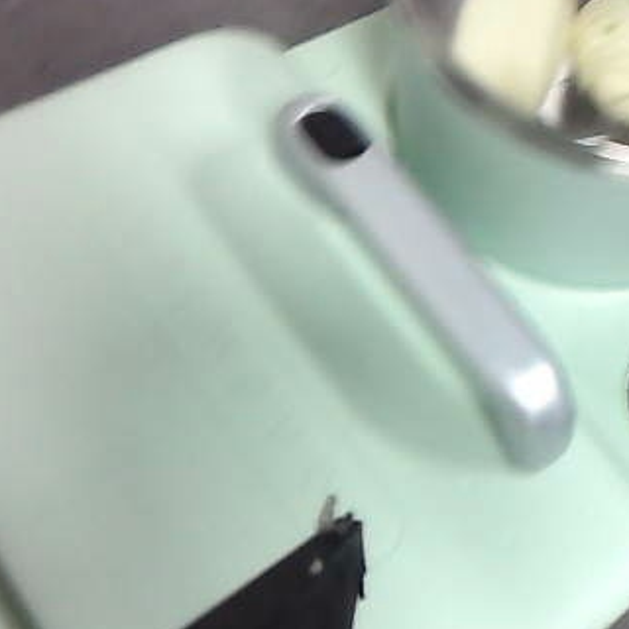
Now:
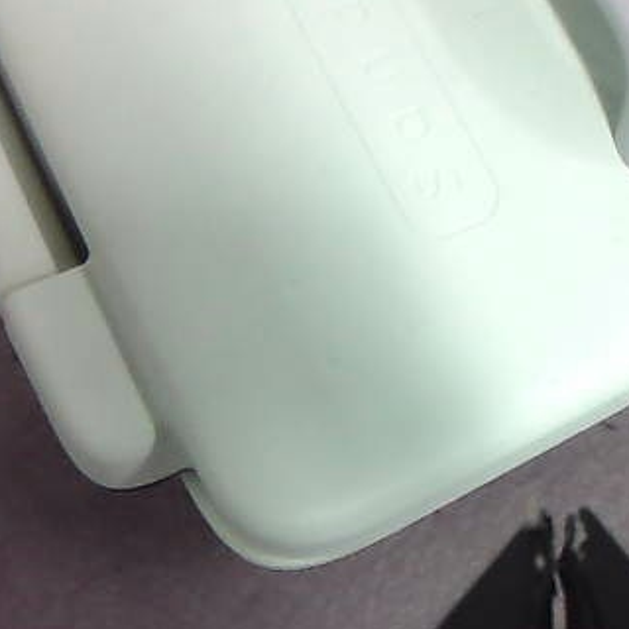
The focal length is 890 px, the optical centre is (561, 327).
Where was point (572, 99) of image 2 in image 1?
[458, 415]
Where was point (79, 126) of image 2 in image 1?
[27, 542]
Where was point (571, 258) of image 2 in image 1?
[473, 567]
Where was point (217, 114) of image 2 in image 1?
[145, 504]
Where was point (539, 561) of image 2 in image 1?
on the gripper
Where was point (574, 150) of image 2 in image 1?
[465, 463]
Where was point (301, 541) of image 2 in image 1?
out of view
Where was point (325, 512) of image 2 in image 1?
out of view
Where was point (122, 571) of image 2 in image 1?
out of view
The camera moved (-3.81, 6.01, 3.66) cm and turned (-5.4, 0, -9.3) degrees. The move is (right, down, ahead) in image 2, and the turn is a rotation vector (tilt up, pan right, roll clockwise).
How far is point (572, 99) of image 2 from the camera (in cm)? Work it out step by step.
Match in image 1: (458, 415)
Lens distortion: small
Corrected for the turn = (458, 415) rotated by (5.4, 0, 9.3) degrees = (452, 313)
Parallax in y = 313 - 99 = 214 px
Pixels from centre = 313 - 327 = -14 px
Depth = (focal length * move down - pixels from centre * move ahead) / parallax = (890 * 6.01 - (-14) * 3.66) / 214 = (5348.9 - (-51.24)) / 214 = 5400.14 / 214 = 25.2 cm
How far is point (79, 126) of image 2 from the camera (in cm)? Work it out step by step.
Match in image 1: (27, 542)
Lens distortion: small
Corrected for the turn = (27, 542) rotated by (5.4, 0, 9.3) degrees = (14, 368)
Parallax in y = 368 - 126 = 242 px
Pixels from centre = 368 - 327 = 41 px
Depth = (focal length * move down - pixels from centre * move ahead) / parallax = (890 * 6.01 - 41 * 3.66) / 242 = (5348.9 - 150.06) / 242 = 5198.84 / 242 = 21.5 cm
